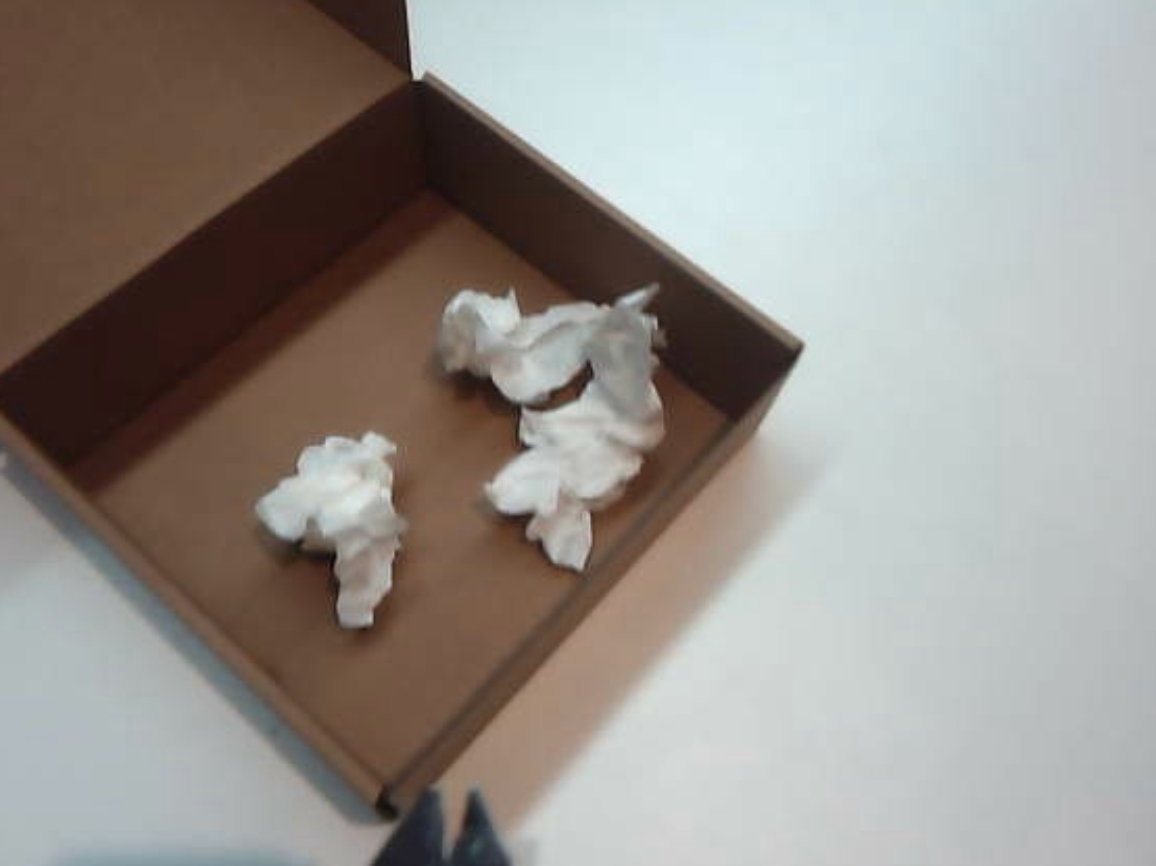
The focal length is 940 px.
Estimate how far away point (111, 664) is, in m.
0.328
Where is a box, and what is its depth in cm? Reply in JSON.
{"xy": [176, 207], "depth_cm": 33.5}
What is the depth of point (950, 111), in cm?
45.7
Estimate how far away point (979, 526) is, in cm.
36.7
